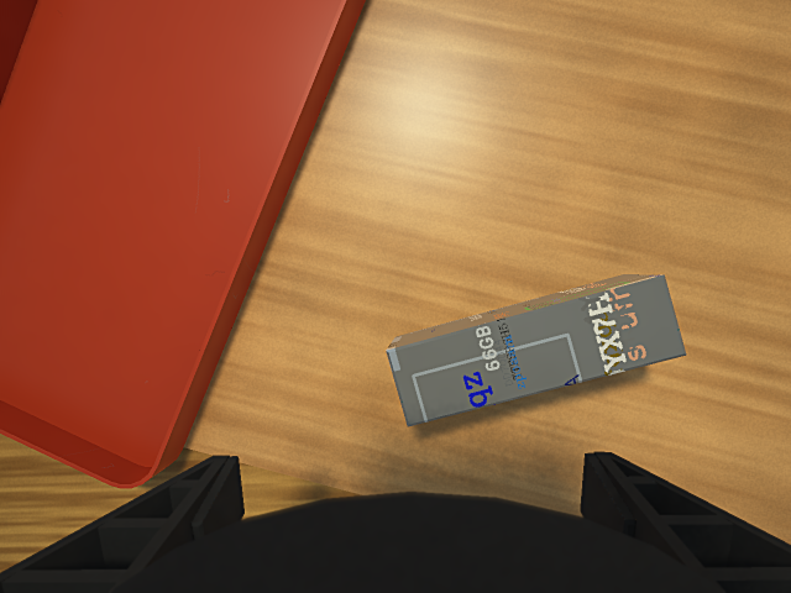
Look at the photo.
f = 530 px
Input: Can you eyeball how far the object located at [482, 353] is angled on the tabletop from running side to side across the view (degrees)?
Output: Approximately 16°
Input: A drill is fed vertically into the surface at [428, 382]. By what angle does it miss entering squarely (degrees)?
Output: Approximately 0°
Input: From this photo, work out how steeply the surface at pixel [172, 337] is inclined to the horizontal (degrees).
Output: Approximately 0°
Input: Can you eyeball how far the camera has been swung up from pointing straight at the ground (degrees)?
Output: Approximately 5°
